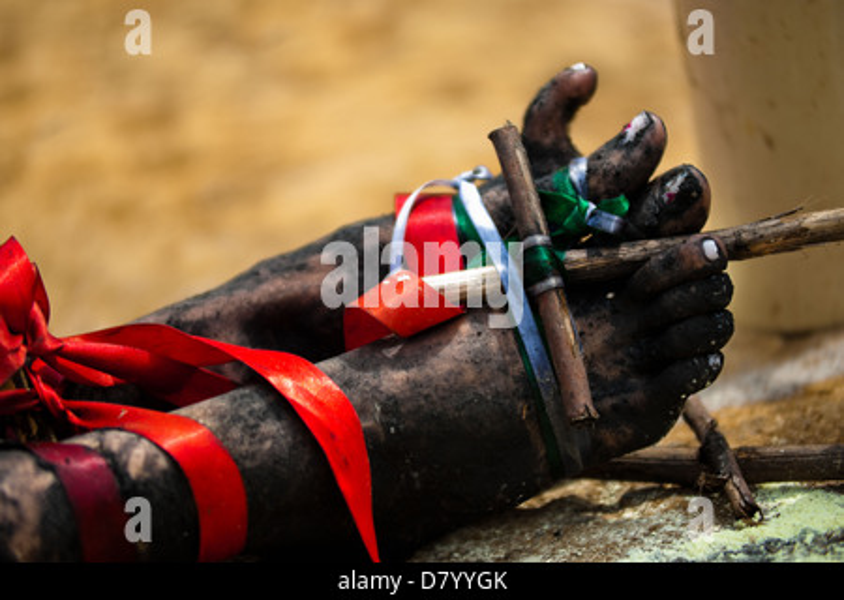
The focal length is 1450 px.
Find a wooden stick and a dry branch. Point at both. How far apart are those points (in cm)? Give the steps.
Wooden stick: pixel (550, 293), depth ≈ 48.0 cm
Dry branch: pixel (719, 458), depth ≈ 49.8 cm
Gap in the image plane ≈ 8.2 cm
Depth gap = 49.8 − 48.0 = 1.8 cm
Straight-line distance = √(gap in the image plane² + depth gap²) = √(8.2² + 1.8²) = 8.4 cm
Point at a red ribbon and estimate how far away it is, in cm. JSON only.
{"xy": [407, 285], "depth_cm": 48.7}
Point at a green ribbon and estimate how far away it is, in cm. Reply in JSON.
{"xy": [572, 209], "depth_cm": 49.8}
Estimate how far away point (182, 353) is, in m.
0.500
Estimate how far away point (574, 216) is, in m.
0.497
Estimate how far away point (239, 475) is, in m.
0.454
